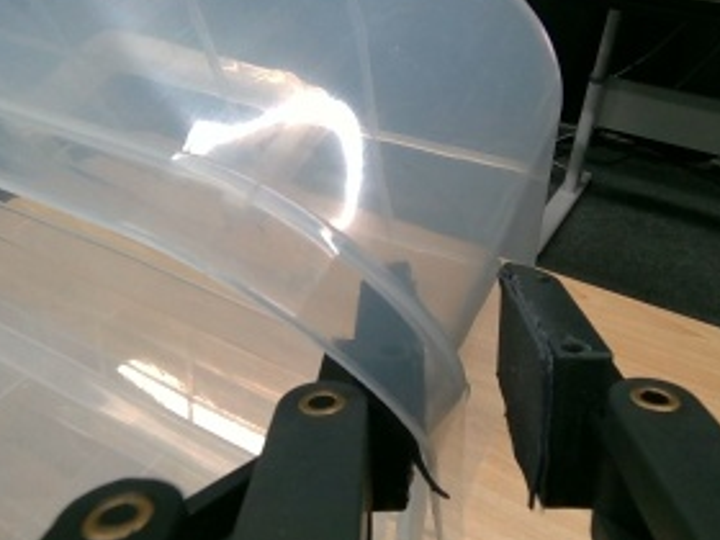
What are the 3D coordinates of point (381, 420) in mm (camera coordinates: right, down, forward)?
(3, 20, 75)

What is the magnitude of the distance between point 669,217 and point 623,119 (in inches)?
13.70

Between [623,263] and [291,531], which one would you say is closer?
[291,531]

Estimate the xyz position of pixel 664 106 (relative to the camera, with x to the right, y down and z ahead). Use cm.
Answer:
(84.3, -45.2, 147.0)

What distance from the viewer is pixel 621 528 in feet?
0.217

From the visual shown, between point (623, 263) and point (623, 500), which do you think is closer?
point (623, 500)

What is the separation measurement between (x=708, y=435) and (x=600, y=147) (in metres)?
2.139

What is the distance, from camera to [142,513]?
0.057 meters

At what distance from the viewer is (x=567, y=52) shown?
1.776m

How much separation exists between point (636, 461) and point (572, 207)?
1729mm

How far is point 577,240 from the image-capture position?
1.562 m

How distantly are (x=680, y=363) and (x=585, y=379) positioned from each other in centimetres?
40.1

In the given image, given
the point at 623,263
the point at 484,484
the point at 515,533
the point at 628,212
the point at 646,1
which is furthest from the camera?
the point at 628,212

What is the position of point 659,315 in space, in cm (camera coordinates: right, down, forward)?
(25.0, 3.8, 44.4)

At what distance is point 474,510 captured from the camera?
1.071 ft

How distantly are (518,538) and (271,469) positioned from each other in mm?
302

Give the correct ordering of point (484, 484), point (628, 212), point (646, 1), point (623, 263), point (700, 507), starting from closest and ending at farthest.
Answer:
point (700, 507) < point (484, 484) < point (646, 1) < point (623, 263) < point (628, 212)

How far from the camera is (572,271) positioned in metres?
1.466

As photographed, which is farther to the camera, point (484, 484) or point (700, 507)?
point (484, 484)

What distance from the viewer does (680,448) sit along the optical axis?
0.189 feet

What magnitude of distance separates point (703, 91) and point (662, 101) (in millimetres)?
224

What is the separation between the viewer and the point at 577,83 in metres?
1.839

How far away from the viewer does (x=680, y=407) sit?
0.211 ft
